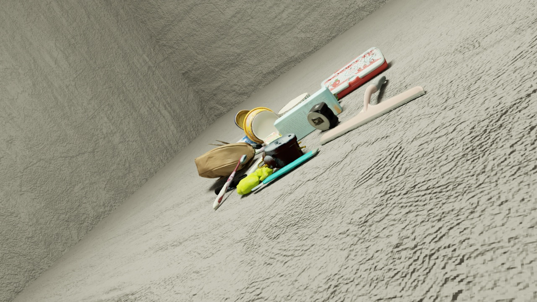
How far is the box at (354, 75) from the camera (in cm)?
112.1
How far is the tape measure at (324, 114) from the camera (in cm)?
94.1
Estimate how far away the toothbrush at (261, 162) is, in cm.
108.4
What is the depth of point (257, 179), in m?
0.918
